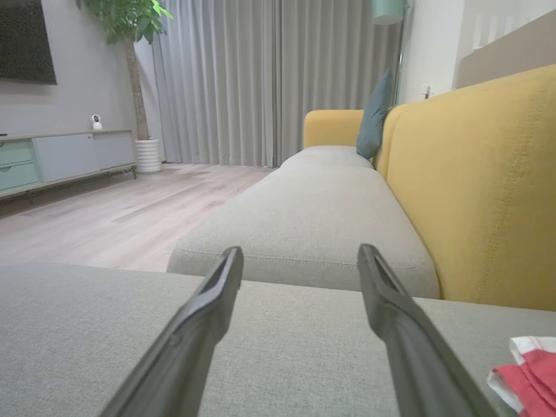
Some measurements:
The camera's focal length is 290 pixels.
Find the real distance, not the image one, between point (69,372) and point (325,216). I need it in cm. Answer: 53 centimetres or so.
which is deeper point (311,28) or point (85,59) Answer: Farther: point (311,28)
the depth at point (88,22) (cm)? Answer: The camera is 285 centimetres from point (88,22).
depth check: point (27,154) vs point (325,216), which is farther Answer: Point (27,154) lies farther out.
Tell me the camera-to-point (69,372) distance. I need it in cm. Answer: It's about 24 centimetres away.
